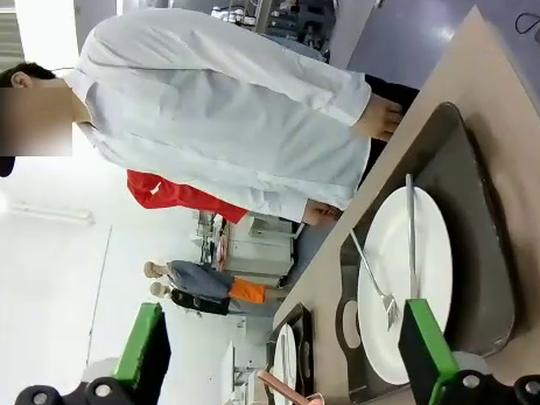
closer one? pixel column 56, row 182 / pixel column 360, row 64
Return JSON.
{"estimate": "pixel column 360, row 64"}
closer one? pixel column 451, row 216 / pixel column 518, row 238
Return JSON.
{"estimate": "pixel column 518, row 238"}
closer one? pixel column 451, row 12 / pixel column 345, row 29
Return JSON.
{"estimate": "pixel column 451, row 12"}
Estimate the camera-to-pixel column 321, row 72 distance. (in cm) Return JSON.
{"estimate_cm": 74}
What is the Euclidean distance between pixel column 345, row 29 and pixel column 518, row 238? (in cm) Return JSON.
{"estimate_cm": 374}
